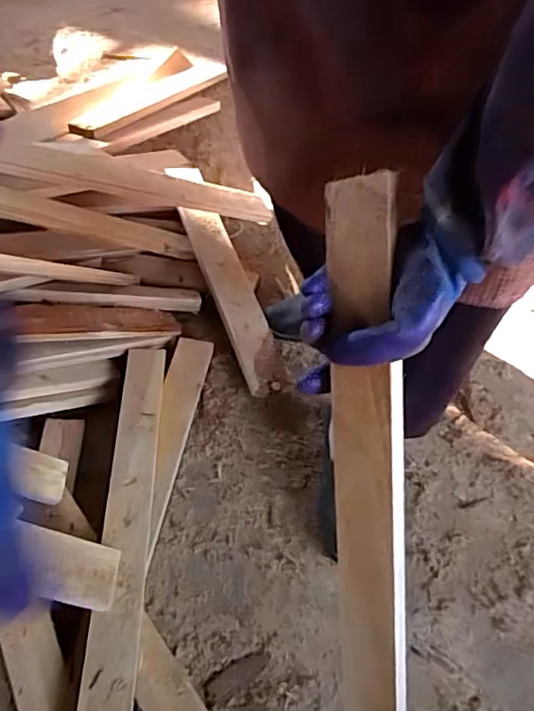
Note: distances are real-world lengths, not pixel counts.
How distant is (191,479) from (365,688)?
35.9cm

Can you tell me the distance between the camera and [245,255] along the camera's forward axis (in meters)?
1.055

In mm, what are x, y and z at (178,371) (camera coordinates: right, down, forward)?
(-133, 24, 838)

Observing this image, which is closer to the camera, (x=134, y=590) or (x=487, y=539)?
(x=134, y=590)

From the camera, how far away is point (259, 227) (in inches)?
43.83

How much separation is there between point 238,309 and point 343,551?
50.1 centimetres

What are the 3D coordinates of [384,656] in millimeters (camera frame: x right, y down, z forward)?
(103, 264, 481)

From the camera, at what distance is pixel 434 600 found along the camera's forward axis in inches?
26.47

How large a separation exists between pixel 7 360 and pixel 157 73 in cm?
133.4

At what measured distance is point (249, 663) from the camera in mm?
628

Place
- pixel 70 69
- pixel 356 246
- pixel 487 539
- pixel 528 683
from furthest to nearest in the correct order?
pixel 70 69, pixel 487 539, pixel 528 683, pixel 356 246

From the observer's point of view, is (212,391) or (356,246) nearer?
(356,246)

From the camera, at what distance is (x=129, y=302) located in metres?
0.910

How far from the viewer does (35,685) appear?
0.566 meters

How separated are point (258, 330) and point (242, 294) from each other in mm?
76

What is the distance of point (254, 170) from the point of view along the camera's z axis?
565 millimetres

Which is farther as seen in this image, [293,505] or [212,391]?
[212,391]

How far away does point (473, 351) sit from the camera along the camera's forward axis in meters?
0.585

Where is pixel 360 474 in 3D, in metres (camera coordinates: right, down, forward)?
(0.075, 0.096, 0.450)

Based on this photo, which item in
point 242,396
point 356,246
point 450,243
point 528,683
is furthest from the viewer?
point 242,396

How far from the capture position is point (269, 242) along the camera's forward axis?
107.6cm

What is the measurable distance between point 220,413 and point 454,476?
34.4 cm

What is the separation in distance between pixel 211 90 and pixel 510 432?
1078mm
